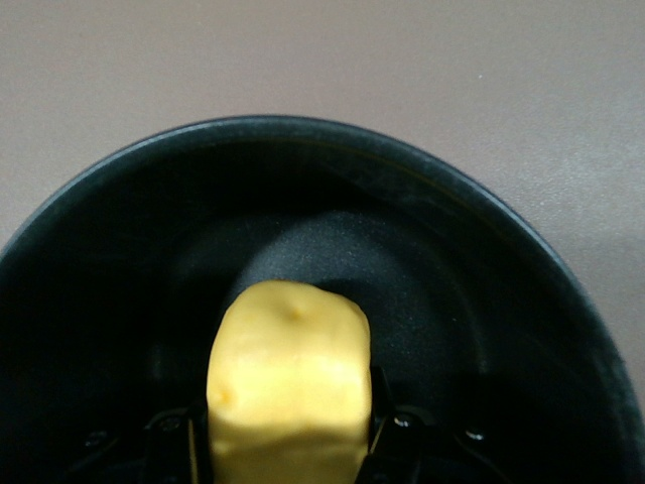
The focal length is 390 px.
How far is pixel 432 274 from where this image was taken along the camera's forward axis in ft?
0.535

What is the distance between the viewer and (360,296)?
169 mm

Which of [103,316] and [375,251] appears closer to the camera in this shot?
[103,316]

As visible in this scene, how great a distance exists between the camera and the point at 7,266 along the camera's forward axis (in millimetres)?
94

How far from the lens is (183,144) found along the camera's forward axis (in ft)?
0.295

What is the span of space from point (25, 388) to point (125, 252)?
4.7 cm

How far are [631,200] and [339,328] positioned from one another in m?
0.135

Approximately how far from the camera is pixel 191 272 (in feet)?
0.550

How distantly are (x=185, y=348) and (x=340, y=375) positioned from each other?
84 mm

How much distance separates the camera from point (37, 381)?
115 millimetres

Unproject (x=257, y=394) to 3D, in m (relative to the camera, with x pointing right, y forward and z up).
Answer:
(-0.020, 0.115, -0.045)

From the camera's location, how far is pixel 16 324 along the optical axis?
0.342ft

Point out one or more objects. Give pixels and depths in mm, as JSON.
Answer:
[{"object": "potato", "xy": [288, 388], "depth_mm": 117}]

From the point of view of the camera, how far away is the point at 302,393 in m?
0.117

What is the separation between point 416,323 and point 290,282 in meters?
0.061

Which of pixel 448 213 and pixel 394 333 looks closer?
pixel 448 213

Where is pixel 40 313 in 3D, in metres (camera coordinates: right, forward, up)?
(-0.081, 0.110, -0.020)
